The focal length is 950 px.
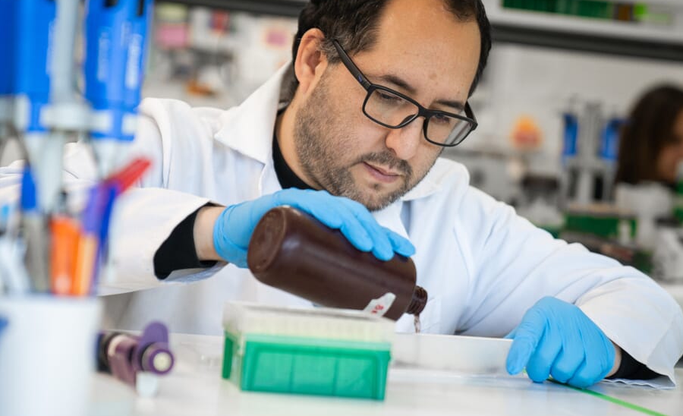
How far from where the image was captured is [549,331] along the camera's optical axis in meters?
1.32

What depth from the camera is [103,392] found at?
2.79ft

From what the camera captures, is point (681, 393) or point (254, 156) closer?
point (681, 393)

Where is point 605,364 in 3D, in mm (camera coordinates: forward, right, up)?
(1339, 370, -218)

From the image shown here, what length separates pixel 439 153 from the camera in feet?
6.21

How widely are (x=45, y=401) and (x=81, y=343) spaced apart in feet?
0.15

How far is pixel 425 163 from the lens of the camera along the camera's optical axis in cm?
187

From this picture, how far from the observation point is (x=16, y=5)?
2.42ft

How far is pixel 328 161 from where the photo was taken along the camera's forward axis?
189 cm

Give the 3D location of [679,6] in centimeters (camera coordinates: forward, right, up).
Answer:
(318, 112, 67)

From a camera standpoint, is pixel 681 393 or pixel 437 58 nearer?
pixel 681 393

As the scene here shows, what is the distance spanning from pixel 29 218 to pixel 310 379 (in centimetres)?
43

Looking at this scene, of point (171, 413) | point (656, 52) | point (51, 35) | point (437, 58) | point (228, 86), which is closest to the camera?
point (51, 35)

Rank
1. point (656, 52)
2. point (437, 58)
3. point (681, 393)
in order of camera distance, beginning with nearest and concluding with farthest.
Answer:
point (681, 393), point (437, 58), point (656, 52)

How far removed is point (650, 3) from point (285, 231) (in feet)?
8.03

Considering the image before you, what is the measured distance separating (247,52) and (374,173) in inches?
152

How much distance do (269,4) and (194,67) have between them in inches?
104

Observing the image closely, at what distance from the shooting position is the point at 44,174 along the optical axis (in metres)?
0.72

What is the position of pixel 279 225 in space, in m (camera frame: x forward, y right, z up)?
(1.08, -0.07, -0.02)

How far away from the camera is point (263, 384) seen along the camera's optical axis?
1013 millimetres

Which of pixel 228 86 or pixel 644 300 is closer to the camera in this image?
pixel 644 300

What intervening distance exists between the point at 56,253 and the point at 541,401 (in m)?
0.69

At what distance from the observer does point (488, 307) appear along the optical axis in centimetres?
199
